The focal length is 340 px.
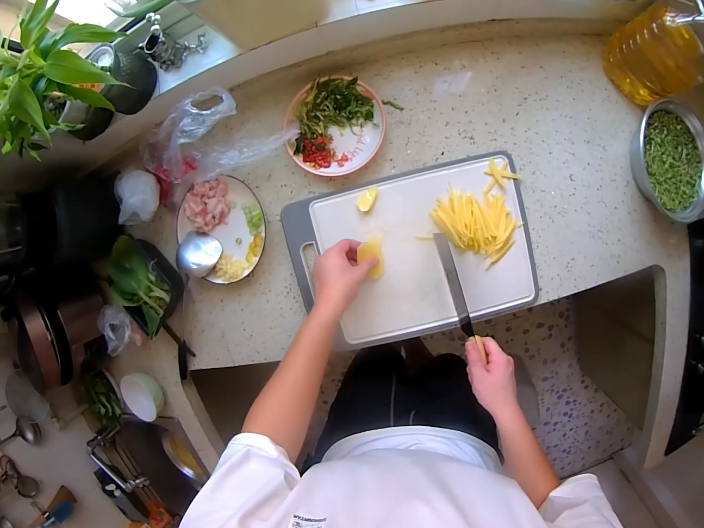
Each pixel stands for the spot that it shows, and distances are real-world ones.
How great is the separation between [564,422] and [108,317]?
1946 millimetres

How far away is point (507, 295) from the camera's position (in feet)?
1.866

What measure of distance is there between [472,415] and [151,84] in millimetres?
900

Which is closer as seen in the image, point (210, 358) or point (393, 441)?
point (393, 441)

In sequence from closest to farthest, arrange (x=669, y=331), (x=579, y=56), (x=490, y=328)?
(x=579, y=56) < (x=669, y=331) < (x=490, y=328)

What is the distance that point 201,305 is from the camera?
0.681 m

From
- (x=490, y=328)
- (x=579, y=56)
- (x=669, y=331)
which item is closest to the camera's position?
(x=579, y=56)

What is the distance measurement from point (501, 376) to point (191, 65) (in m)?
0.713

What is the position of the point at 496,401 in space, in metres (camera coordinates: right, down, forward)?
(0.210, 0.210, 0.438)

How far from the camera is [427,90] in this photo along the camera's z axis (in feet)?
1.761

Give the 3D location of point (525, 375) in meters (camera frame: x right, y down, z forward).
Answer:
(0.719, 0.487, 1.230)

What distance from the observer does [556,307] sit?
1.293 m

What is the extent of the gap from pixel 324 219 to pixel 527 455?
1.694 feet

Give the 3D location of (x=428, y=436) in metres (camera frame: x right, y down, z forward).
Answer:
(0.133, 0.321, 0.552)

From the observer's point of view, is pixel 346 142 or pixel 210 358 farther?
pixel 210 358

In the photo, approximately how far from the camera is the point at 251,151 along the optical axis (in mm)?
535

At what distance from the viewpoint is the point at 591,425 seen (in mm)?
1364

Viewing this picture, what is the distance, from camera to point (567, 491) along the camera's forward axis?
0.995 feet

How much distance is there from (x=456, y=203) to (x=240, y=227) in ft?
1.324

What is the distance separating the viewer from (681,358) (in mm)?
537

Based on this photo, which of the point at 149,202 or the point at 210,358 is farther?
the point at 210,358

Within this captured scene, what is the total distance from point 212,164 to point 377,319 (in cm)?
41.0

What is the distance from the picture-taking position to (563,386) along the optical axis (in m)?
1.368
